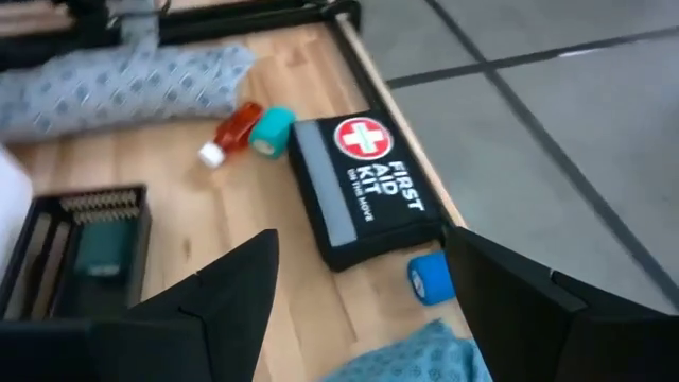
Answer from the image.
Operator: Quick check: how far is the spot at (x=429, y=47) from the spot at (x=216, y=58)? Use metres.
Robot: Around 1.782 m, point to point.
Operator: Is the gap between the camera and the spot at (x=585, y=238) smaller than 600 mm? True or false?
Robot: false
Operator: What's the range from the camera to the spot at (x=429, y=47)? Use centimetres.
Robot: Looks like 197.9 cm.
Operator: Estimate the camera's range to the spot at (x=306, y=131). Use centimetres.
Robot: Looks like 40.5 cm.
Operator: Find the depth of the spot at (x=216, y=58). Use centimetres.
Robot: I'd say 46.3 cm.
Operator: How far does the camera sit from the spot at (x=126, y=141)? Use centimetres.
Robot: Approximately 46.4 cm.
